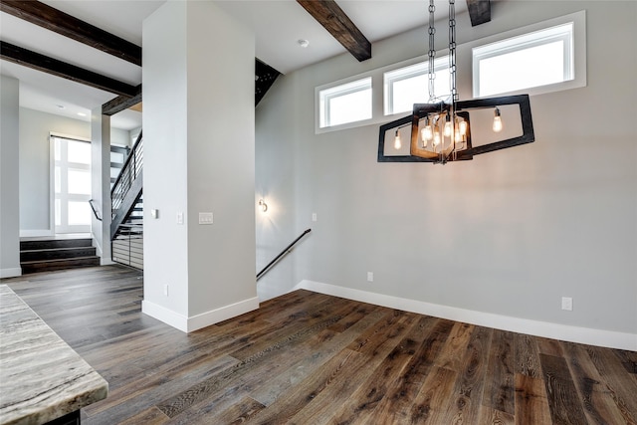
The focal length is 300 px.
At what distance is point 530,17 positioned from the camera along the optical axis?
303cm

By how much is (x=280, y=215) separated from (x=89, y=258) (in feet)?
14.1

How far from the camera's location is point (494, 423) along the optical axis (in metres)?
1.77

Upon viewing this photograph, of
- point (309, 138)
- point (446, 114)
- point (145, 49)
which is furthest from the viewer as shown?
point (309, 138)

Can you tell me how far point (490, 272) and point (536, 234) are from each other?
0.59m

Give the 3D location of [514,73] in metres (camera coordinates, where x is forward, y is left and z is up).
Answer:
(3.19, -2.10, 1.49)

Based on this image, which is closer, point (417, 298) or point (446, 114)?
point (446, 114)

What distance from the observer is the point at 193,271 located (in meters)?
3.06

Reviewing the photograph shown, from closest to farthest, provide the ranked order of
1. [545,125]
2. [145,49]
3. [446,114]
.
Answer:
[446,114] → [545,125] → [145,49]

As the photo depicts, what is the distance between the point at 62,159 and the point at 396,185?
804 centimetres

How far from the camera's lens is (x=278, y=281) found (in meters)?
5.09

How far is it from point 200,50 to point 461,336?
3.96 meters

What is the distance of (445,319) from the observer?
3420 millimetres

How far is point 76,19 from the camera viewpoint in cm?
347

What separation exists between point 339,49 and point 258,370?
4049 mm

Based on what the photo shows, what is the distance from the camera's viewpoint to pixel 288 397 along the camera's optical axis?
1983mm

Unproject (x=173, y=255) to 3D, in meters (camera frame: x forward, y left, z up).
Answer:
(3.17, 1.54, -0.46)

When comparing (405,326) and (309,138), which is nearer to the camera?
(405,326)

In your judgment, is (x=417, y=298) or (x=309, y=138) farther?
(x=309, y=138)

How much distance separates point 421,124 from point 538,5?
1529 mm

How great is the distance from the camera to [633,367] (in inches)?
93.0

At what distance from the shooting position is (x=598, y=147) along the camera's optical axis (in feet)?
8.97

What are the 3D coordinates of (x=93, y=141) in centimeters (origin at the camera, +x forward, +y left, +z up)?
(658, 498, 156)
